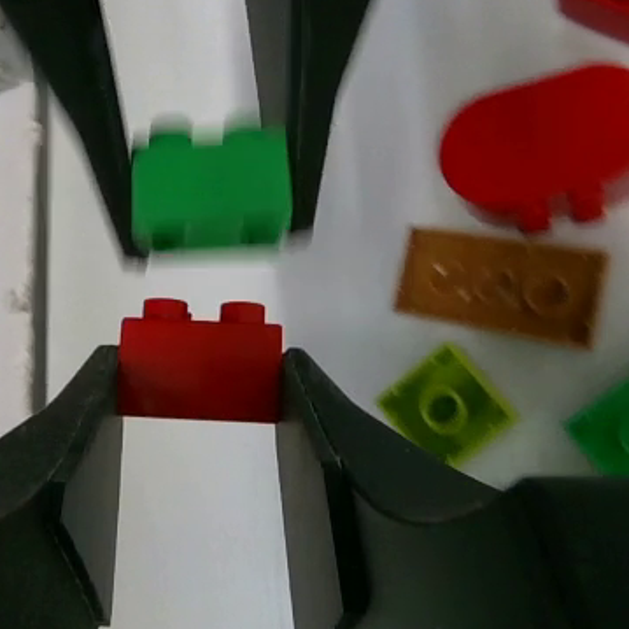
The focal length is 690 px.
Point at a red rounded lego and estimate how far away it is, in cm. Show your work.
Location: (542, 148)
Opposite edges: (534, 79), (572, 216)
Apparent span = sqrt((572 - 534)**2 + (216 - 79)**2) = 142 px
Real span ~ 4.5 cm
Distance from the camera = focal length * real span / apparent span = 690 * 4.5 / 142 = 21.9 cm
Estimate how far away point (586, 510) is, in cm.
3.4
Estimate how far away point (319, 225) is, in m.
0.274
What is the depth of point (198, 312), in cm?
29.4
